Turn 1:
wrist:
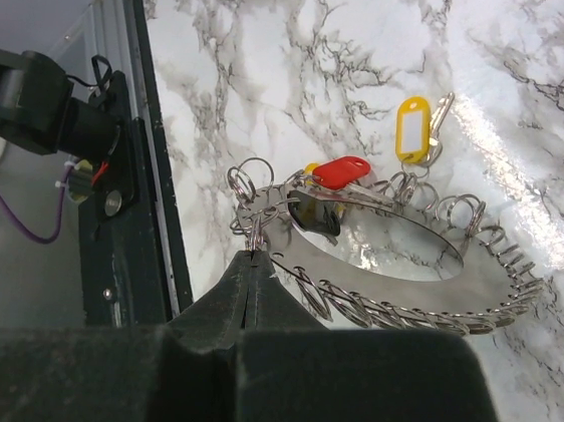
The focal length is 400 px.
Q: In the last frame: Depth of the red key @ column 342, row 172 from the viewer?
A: 10.1 inches.
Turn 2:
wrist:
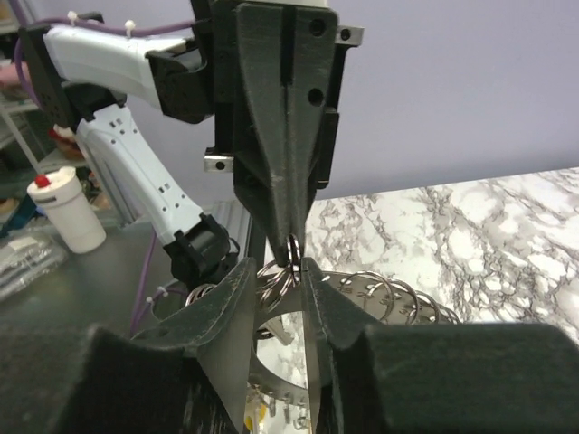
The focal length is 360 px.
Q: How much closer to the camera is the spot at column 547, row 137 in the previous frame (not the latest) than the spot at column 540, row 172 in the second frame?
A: 20.5 inches.
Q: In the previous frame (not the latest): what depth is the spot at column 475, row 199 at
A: 9.5 inches.
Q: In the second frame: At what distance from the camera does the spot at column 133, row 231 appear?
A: 31.2 inches.
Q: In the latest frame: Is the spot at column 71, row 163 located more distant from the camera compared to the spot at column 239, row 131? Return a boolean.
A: True
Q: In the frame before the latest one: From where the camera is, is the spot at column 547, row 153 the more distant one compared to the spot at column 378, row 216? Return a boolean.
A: False
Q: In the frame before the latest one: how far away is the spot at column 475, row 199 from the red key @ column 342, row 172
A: 3.2 inches.
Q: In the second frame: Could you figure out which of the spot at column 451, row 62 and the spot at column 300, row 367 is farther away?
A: The spot at column 451, row 62.
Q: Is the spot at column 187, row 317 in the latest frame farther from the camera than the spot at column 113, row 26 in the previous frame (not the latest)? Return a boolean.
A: False
